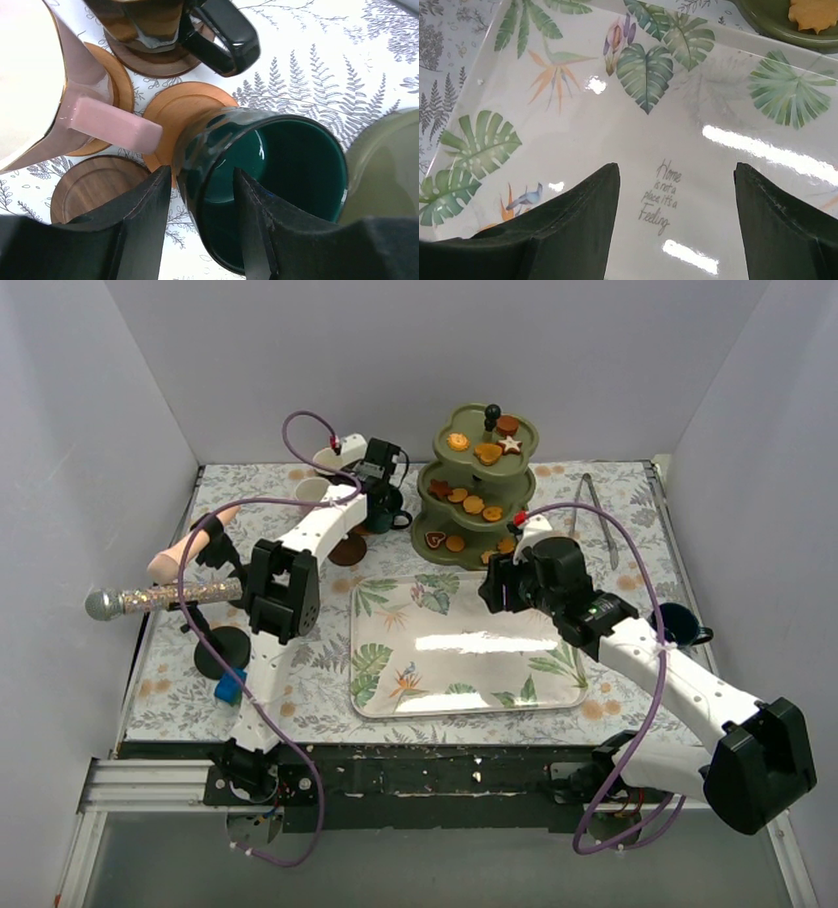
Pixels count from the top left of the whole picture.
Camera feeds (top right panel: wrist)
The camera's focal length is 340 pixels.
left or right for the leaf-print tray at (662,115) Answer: Left.
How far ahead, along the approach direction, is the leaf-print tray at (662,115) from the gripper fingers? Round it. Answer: Approximately 5 inches.
